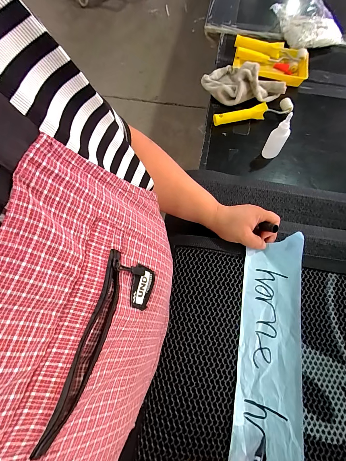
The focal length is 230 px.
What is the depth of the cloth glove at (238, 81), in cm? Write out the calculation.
Opposite edges: (206, 91), (284, 82)
Actual span ≈ 20.0 cm
Span in pixels = sqrt((284 - 206)^2 + (91 - 82)^2) = 79 px
Distance = focal length * actual span / span in pixels = 230 * 20.0 / 79 = 58.2 cm
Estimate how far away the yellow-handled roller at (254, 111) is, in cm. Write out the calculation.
Opposite edges: (213, 122), (292, 103)
Actual span ≈ 20.4 cm
Span in pixels = sqrt((292 - 213)^2 + (122 - 103)^2) = 81 px
Distance = focal length * actual span / span in pixels = 230 * 20.4 / 81 = 57.9 cm
